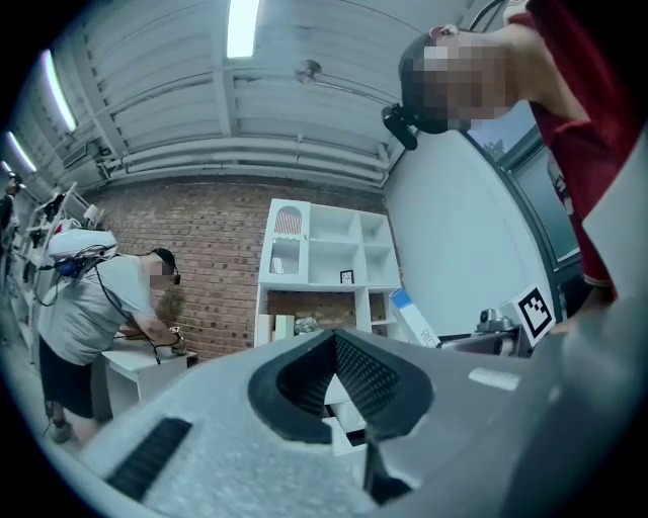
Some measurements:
Determine the distance from the surface at column 301, row 194 to the surface at column 292, row 268. (in inches) Answer: 39.4in.
Which is the more faraway one, the surface at column 292, row 268 or the surface at column 335, row 265? Answer: The surface at column 335, row 265.
Compute the depth of the surface at column 301, row 194 in camera coordinates. (in inches) Answer: 62.9in.
Let me know the depth of the surface at column 289, row 254. (in inches) Answer: 38.9in.
the depth at the surface at column 436, row 330 in inches? Answer: 43.8in.
